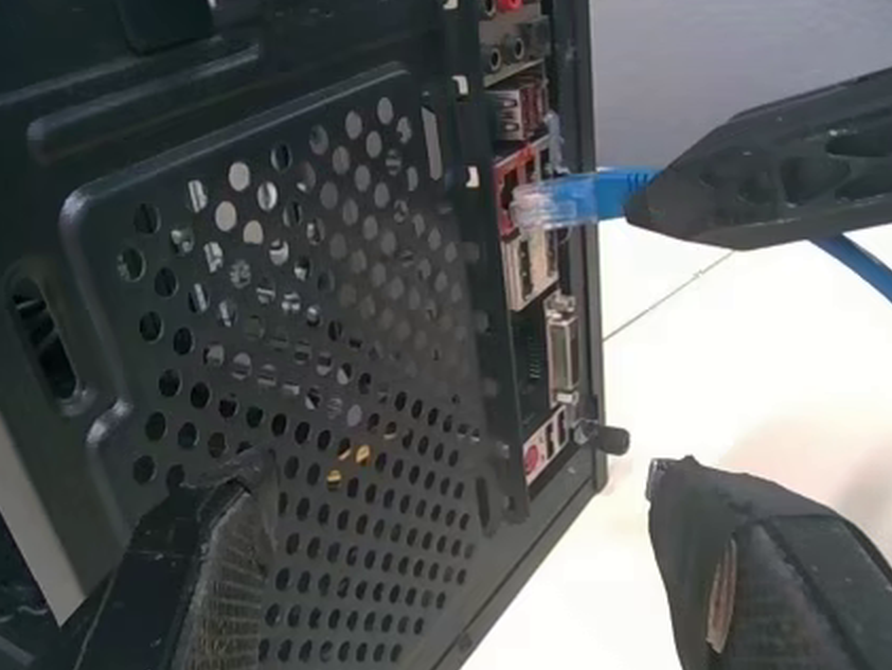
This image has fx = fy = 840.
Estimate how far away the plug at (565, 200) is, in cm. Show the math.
Real span ≈ 3.1 cm
Edges: (511, 207), (631, 193)
Apparent span = √((631 - 511)² + (207 - 193)²) = 121 px
Depth = focal length × real span / apparent span = 840 × 3.1 / 121 = 21.5 cm
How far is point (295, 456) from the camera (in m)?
0.170
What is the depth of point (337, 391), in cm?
17.6
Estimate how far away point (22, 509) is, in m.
0.129
